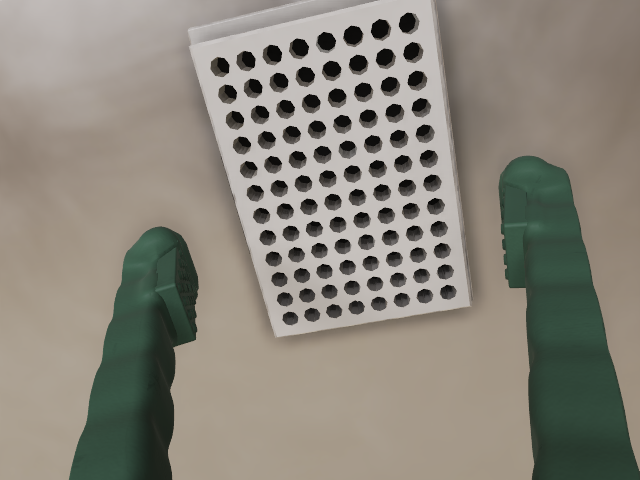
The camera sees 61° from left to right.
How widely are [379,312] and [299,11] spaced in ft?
0.376

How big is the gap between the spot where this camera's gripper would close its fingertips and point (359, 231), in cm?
3.1

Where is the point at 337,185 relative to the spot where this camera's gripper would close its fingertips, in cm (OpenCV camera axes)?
(0.0, -1.6, 2.3)

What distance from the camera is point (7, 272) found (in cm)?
23.4

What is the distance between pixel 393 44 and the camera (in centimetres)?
17.6

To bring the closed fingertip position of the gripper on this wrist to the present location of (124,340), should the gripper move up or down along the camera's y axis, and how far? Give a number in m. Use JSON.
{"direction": "down", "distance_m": 0.026}

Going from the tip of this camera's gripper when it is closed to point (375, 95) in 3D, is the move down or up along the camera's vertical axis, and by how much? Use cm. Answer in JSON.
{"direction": "up", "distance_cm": 4.4}

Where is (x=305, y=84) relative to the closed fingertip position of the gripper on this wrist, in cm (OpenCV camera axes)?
(-1.2, -4.9, 1.4)

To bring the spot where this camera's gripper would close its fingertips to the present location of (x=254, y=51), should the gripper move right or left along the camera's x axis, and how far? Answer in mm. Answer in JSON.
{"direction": "left", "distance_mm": 28}

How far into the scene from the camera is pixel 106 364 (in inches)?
4.48

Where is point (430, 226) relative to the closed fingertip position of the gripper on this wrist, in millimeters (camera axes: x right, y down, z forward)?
(34, -1, 27)

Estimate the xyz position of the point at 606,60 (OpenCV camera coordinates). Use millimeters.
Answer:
(99, -62, 189)

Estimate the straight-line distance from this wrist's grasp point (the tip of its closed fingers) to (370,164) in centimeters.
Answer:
4.0

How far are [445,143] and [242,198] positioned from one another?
75 millimetres

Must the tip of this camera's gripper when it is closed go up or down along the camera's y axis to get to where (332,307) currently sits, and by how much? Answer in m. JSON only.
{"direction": "down", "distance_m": 0.032}

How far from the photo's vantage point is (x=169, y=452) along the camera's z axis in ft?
0.890

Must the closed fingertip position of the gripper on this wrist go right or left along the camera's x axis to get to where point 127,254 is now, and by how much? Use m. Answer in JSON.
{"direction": "left", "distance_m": 0.064}

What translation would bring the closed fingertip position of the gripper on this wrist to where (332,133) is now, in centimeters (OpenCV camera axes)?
(-0.2, -3.3, 1.5)

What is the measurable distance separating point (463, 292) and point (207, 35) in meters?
0.133

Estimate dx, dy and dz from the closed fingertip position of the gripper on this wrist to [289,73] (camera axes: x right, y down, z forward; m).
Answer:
(-0.017, -0.051, 0.008)
